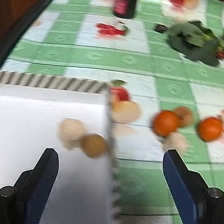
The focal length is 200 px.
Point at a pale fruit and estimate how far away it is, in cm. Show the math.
Position in the image: (72, 132)
Endpoints: (64, 146), (78, 119)
Size in pixels = √((78 − 64)² + (146 − 119)²) = 30 px
Physical size ≈ 3.1 cm
Depth = focal length × physical size ÷ size in pixels = 200 × 3.1 ÷ 30 = 20.7 cm
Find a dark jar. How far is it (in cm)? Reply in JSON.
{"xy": [125, 2], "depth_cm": 40.4}
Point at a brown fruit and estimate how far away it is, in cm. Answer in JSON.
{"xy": [94, 145], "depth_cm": 19.2}
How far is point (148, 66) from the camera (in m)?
0.32
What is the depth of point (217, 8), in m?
0.48
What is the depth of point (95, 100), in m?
0.24
